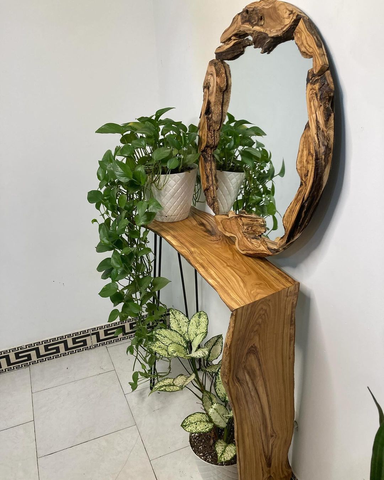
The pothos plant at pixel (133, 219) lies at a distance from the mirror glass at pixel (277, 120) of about 66 centimetres.
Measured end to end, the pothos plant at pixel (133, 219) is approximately 93 centimetres.
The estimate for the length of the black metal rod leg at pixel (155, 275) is 65 centimetres.
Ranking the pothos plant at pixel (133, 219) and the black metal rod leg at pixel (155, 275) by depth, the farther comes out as the black metal rod leg.
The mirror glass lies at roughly 157 centimetres from the camera.
